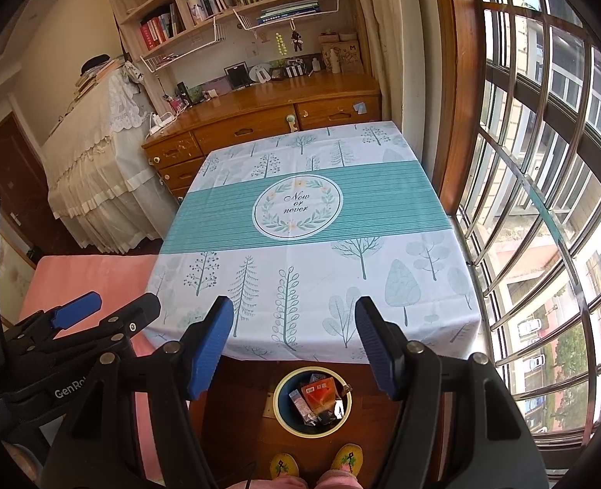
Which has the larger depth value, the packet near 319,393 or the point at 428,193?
the packet near 319,393
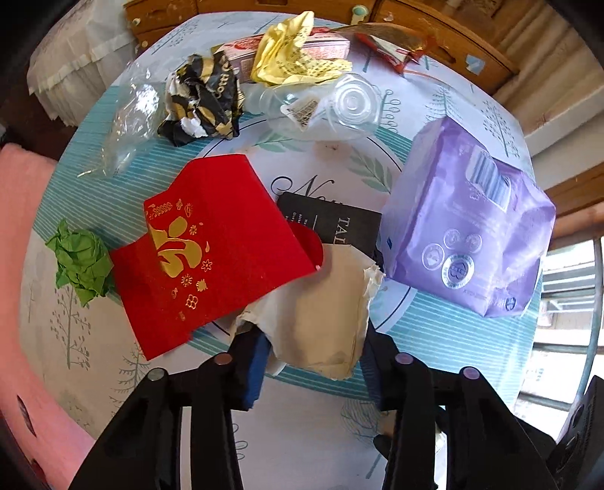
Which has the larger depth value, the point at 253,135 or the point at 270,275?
the point at 253,135
